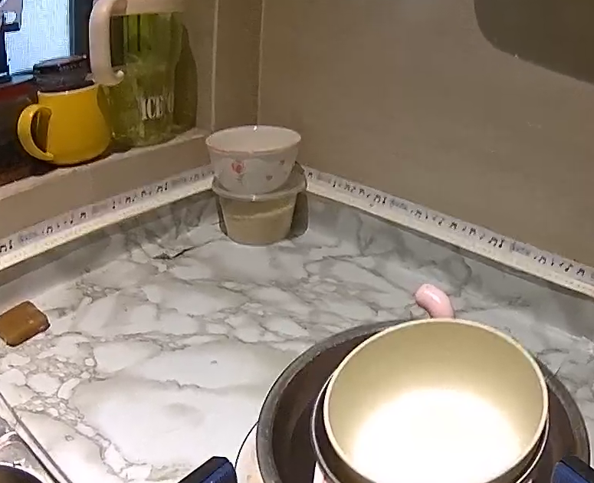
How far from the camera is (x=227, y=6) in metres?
0.674

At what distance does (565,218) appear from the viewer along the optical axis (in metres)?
0.519

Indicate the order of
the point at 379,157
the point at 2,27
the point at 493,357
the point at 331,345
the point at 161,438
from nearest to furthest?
the point at 493,357, the point at 331,345, the point at 161,438, the point at 2,27, the point at 379,157

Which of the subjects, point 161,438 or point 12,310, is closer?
point 161,438

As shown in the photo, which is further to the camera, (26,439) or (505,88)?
(505,88)

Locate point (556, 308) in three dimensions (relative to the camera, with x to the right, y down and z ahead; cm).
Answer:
(26.0, 6.4, 53.5)

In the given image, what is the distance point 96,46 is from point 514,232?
18.70 inches

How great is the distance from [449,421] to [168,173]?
0.506 m

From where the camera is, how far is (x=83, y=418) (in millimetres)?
425

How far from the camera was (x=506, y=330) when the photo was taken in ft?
1.776

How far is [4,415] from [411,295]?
42.3 cm

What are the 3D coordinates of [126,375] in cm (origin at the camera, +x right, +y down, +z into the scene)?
(-15.2, 11.1, 47.6)

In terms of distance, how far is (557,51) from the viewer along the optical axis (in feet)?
1.556

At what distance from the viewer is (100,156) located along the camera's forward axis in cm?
63.6

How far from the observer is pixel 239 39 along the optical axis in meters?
0.708

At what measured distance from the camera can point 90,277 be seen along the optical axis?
2.068 feet

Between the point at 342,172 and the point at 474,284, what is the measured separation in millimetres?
218

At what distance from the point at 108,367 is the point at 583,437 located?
389 millimetres

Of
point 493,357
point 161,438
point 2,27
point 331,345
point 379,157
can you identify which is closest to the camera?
point 493,357

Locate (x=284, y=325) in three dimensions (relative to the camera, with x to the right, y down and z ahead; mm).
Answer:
(-12, 80, 547)

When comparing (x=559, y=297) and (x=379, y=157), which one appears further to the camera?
(x=379, y=157)

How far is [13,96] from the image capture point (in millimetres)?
538

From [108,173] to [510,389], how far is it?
1.671 feet
